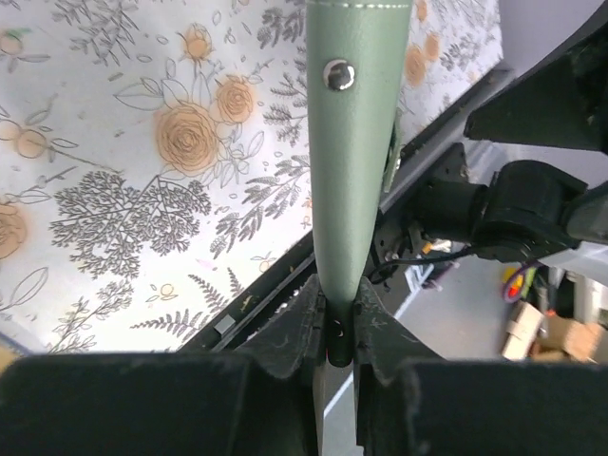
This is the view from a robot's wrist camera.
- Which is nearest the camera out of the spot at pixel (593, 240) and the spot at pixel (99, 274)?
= spot at pixel (593, 240)
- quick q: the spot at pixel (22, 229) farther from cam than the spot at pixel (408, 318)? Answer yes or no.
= no
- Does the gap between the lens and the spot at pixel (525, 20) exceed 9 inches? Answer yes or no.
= yes
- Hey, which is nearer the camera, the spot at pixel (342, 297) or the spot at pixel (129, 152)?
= spot at pixel (342, 297)
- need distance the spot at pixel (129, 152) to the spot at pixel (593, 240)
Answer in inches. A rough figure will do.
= 9
